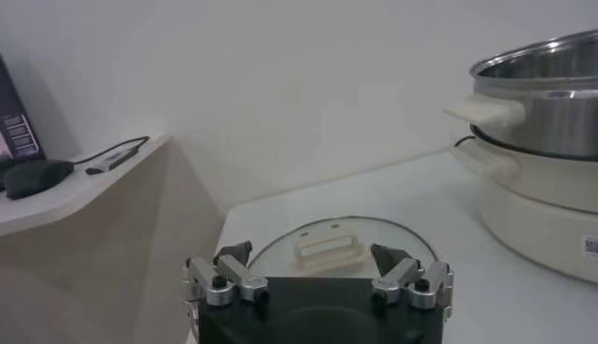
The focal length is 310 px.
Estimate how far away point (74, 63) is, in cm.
61.3
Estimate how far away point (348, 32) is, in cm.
60.7
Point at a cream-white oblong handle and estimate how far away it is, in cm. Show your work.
Location: (482, 110)
Edge pixels: (454, 105), (523, 118)
Size in pixels = √((523 − 454)² + (118 − 105)²) = 70 px
True size ≈ 7.3 cm
Distance from the camera = focal length × true size / size in pixels = 310 × 7.3 / 70 = 32.3 cm
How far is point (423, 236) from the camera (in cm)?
46.1
